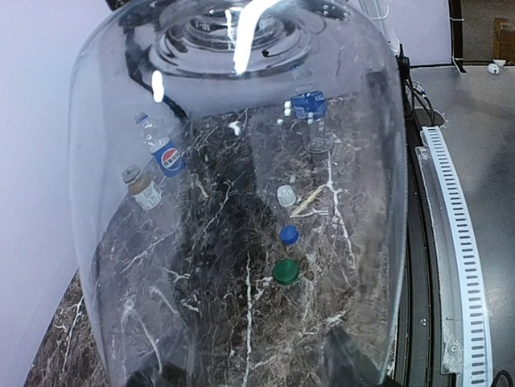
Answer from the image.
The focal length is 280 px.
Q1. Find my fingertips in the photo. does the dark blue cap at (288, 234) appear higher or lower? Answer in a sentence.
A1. In the photo, the dark blue cap at (288, 234) appears higher than the fingertips.

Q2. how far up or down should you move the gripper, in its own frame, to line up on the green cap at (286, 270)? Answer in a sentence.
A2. In the end effector's frame, the vertical correction needed to align with the green cap at (286, 270) is 14.6 cm down.

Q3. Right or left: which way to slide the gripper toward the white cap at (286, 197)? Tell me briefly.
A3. Hmm, right.

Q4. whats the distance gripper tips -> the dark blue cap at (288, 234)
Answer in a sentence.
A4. The fingertips are 28.9 cm from the dark blue cap at (288, 234).

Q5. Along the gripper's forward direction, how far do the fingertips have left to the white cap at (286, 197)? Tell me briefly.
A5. 31.1 cm more.

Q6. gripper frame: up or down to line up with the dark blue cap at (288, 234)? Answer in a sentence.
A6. To aim directly at the dark blue cap at (288, 234), the end effector must shift, in its own frame, down.

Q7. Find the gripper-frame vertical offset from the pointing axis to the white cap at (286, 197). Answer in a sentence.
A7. The gripper's vertical error to the white cap at (286, 197), expressed in its own frame, is 8.5 cm down.

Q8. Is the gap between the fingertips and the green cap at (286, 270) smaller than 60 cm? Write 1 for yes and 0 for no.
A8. 1

